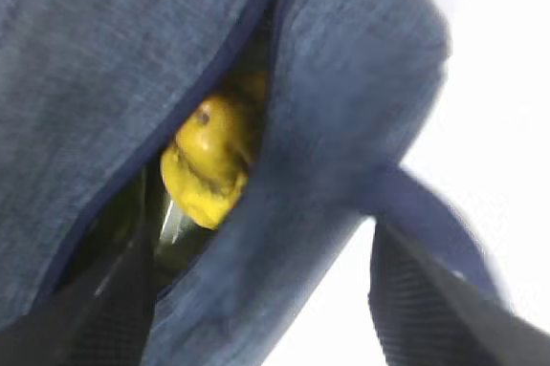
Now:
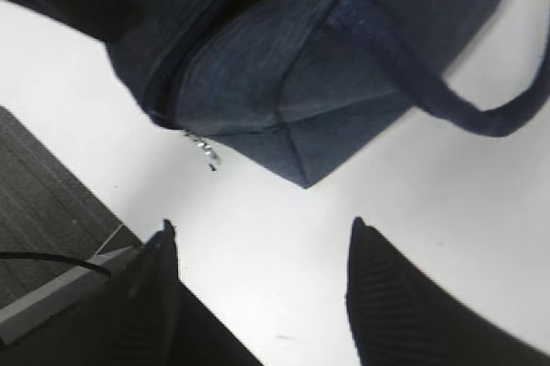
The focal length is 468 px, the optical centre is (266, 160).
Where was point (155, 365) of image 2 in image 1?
on the gripper
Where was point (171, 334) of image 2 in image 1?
on the gripper
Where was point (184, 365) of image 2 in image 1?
out of view
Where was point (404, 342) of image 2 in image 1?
on the gripper
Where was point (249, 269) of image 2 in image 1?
out of view
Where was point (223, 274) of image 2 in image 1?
out of view
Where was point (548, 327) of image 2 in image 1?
out of view
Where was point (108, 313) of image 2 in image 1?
on the gripper
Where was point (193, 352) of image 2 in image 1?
out of view
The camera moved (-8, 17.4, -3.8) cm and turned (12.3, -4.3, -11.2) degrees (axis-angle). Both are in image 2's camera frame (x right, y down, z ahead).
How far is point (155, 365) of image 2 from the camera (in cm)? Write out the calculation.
In image 1: it moves with the camera, so can't triangulate
Depth: about 10.0 cm
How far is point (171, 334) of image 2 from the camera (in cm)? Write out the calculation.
In image 1: it moves with the camera, so can't triangulate
Depth: about 11.4 cm
